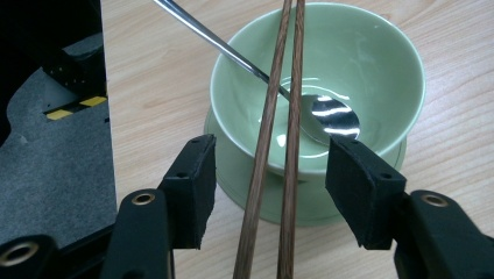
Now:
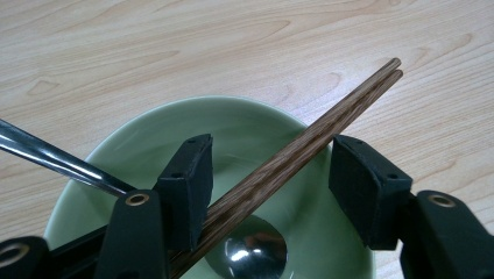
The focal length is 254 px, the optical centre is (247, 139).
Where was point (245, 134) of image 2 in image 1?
[320, 35]
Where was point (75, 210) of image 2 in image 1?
[222, 73]
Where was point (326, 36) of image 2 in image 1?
out of view
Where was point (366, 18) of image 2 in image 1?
out of view
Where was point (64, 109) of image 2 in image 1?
[186, 64]
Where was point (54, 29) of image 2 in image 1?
[174, 20]
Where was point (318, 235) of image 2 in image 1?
[383, 96]
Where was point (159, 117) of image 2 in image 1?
[265, 23]
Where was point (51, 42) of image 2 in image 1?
[173, 27]
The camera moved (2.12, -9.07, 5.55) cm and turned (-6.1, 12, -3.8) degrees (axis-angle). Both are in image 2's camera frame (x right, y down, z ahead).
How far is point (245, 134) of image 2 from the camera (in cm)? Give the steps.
Match in image 1: (320, 35)
Lens distortion: small
Corrected for the turn = (320, 35) rotated by (6.1, -12, 3.8) degrees = (275, 10)
Disparity in y = 10 − 134 = -124 px
Pixels from centre = 10 − 139 = -129 px
Depth = (focal length × move down − pixels from centre × move ahead) ÷ disparity = (254 × (-9.07) − (-129) × 5.55) ÷ (-124) = (-2303.78 − (-715.95)) ÷ (-124) = -1587.83 ÷ (-124) = 12.8 cm
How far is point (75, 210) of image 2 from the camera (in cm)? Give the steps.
Match in image 1: (222, 73)
Lens distortion: small
Corrected for the turn = (222, 73) rotated by (6.1, -12, 3.8) degrees = (170, 36)
Disparity in y = 36 − 210 = -174 px
Pixels from centre = 36 − 139 = -103 px
Depth = (focal length × move down − pixels from centre × move ahead) ÷ disparity = (254 × (-9.07) − (-103) × 5.55) ÷ (-174) = (-2303.78 − (-571.65)) ÷ (-174) = -1732.13 ÷ (-174) = 10.0 cm
